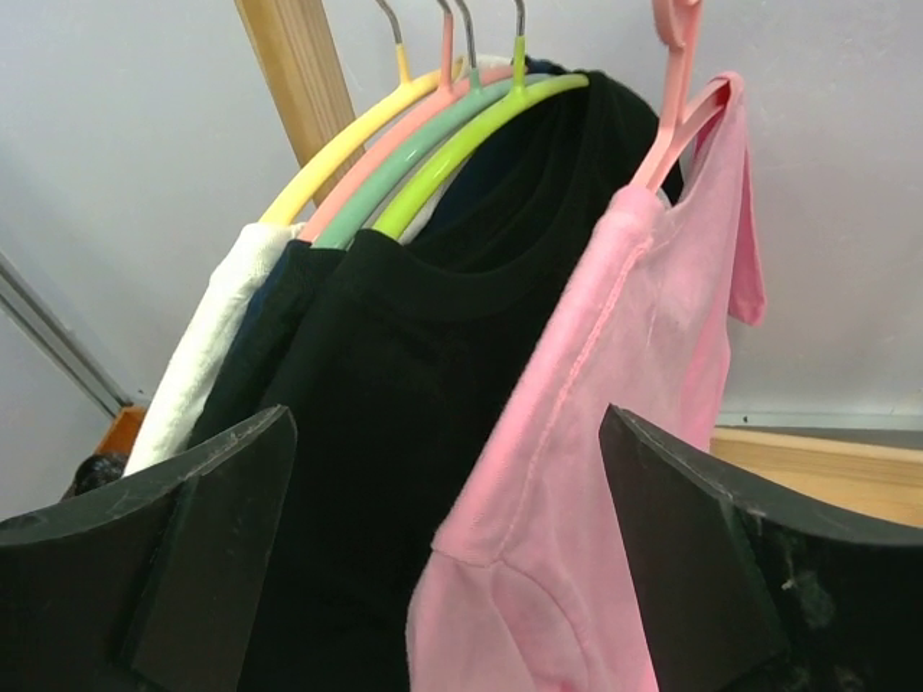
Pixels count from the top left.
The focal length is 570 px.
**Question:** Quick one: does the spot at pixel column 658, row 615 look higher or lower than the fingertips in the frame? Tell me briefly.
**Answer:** The spot at pixel column 658, row 615 is lower in the frame.

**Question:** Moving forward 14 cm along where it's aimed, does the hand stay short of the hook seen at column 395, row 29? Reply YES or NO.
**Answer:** YES

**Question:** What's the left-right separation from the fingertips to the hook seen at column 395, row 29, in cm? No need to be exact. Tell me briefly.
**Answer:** That's 4 cm left.

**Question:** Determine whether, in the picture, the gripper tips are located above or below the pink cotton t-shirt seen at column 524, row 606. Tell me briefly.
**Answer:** The gripper tips appear above the pink cotton t-shirt seen at column 524, row 606 in the picture.

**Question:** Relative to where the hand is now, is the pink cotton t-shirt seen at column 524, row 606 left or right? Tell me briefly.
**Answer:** Right!

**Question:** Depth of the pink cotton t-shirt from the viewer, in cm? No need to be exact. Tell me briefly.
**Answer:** I'd say 19 cm.

